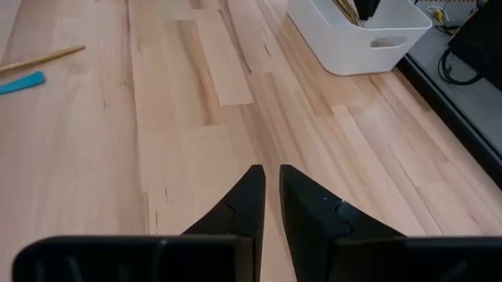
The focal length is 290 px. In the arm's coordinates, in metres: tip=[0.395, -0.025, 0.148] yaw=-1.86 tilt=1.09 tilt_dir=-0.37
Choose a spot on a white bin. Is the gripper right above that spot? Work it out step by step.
White bin: at (356, 50)
Spot straight below the gripper: (228, 280)
Error right in the image ≈ 0.145 m
Error up in the image ≈ 0.262 m
Image right, in the arm's axes = (cos(yaw), sin(yaw)) = (cos(-1.86), sin(-1.86)) = (-0.285, -0.958)
Image up, in the arm's axes = (-sin(yaw), cos(yaw)) = (0.958, -0.285)
Move = error right × image right + error up × image up = 0.145 × (-0.285, -0.958) + 0.262 × (0.958, -0.285) = (0.210, -0.214) m
New position = tip + move = (0.395, -0.025) + (0.210, -0.214) = (0.605, -0.239) m
Length of the move = √(0.210² + (-0.214)²) = 0.300 m
Lined up (within 0.02 m)? 0.300 ≥ 0.02, so no
